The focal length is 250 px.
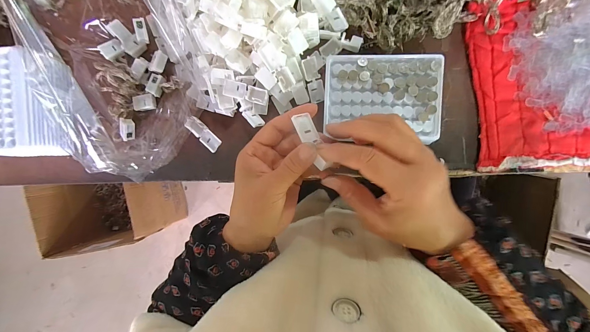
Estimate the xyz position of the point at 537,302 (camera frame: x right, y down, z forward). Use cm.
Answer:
(20.3, 11.4, 21.1)

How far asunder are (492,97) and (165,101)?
16.45 inches

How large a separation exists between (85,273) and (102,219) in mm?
359

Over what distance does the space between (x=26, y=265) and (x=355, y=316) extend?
1669mm

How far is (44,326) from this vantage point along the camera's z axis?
4.027ft

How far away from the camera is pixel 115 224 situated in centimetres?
111.4

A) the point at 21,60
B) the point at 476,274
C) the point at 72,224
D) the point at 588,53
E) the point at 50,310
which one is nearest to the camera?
the point at 476,274

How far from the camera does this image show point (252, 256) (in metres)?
0.259

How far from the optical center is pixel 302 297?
22.8cm

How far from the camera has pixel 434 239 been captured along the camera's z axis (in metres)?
0.204

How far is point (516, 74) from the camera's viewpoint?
29.5 centimetres

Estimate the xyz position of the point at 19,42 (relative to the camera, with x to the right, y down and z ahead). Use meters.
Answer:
(-0.338, -0.152, 0.309)

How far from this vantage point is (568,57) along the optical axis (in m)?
0.284

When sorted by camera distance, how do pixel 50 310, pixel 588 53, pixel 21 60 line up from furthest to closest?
pixel 50 310
pixel 21 60
pixel 588 53

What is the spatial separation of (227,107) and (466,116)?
0.980ft

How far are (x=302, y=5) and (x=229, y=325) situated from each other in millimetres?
335

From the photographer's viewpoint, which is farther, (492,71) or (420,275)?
(492,71)

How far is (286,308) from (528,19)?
408mm

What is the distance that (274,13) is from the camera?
280mm

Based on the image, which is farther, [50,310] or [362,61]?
[50,310]

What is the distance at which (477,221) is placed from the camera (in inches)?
9.16

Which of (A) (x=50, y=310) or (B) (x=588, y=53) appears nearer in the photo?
(B) (x=588, y=53)

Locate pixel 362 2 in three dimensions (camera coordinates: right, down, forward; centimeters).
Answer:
(7.6, -18.4, 28.3)
